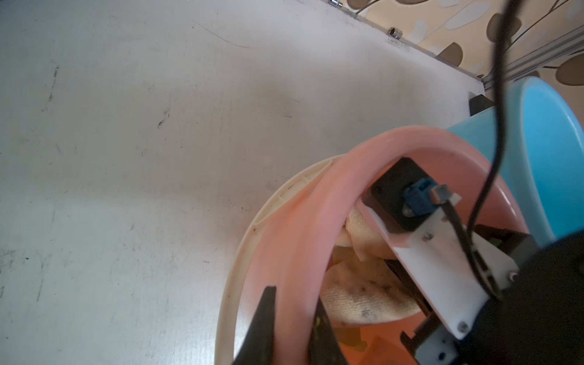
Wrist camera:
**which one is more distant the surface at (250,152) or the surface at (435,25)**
The surface at (435,25).

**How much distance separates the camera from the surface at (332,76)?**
35.1 cm.

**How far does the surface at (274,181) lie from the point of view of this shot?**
27.4 cm.

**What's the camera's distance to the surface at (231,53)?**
28.0 cm.

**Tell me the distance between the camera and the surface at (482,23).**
46.1 cm.

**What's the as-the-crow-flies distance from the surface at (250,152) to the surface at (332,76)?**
20.1 cm.

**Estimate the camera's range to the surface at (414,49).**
47.4 cm.

